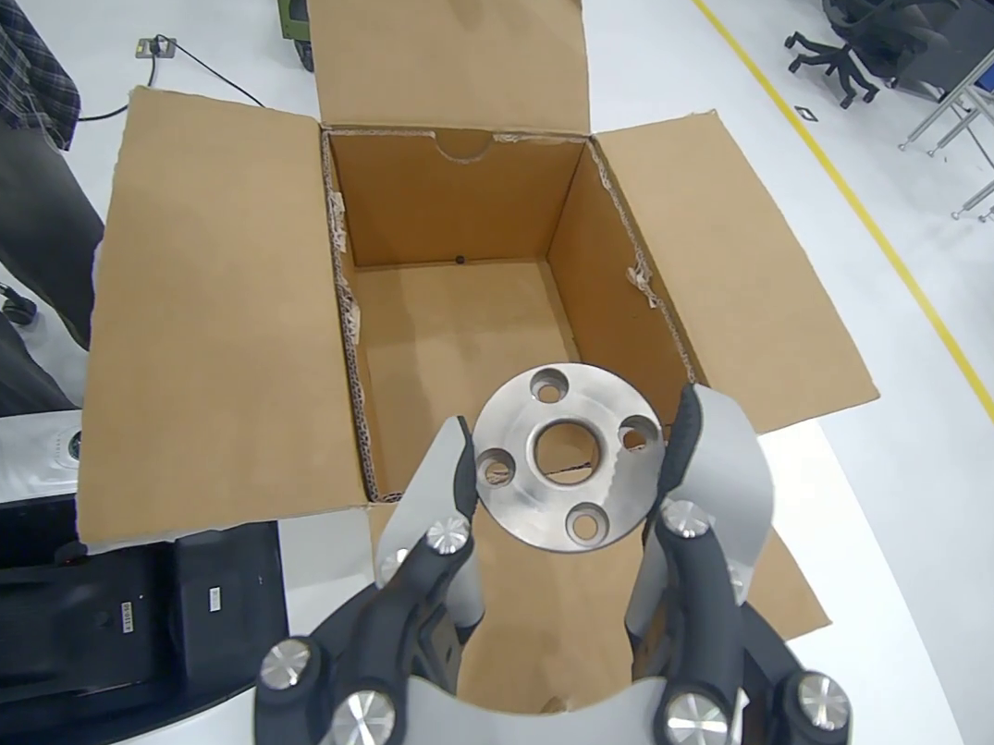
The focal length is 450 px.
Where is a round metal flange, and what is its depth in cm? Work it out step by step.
Location: (548, 511)
Edges: (561, 365), (578, 551)
Span in pixels = √((578 − 561)² + (551 − 365)²) = 187 px
Physical span ≈ 5.2 cm
Distance from the camera = focal length × physical span ÷ span in pixels = 450 × 5.2 ÷ 187 = 12.5 cm
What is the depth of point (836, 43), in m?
2.819
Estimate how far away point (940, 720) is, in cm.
42.1
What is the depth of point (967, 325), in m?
1.885
